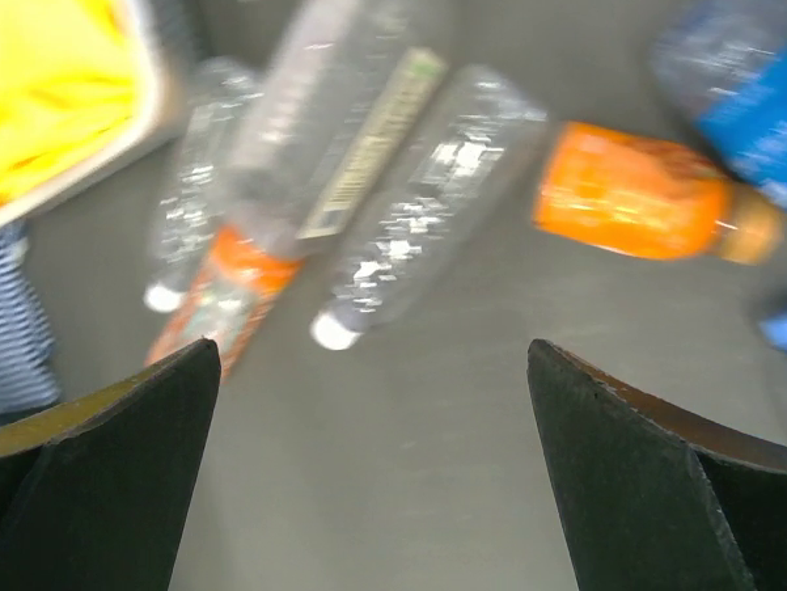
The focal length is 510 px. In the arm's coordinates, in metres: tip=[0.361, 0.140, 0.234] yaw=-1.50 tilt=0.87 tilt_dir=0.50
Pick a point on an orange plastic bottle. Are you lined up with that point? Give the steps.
Orange plastic bottle: pixel (620, 191)
Spot straight below the gripper: (522, 282)
Error right in the picture ≈ 0.059 m
Error up in the picture ≈ 0.055 m
Picture right, in the arm's axes = (cos(yaw), sin(yaw)) = (cos(-1.50), sin(-1.50)) = (0.071, -0.997)
Picture up, in the arm's axes = (-sin(yaw), cos(yaw)) = (0.997, 0.071)
Move = error right × picture right + error up × picture up = 0.059 × (0.071, -0.997) + 0.055 × (0.997, 0.071) = (0.059, -0.055) m
Goal = tip + move = (0.361, 0.140) + (0.059, -0.055) = (0.420, 0.085) m
Distance to move = √(0.059² + (-0.055)²) = 0.081 m
Lined up (within 0.02 m)? 0.081 ≥ 0.02, so no
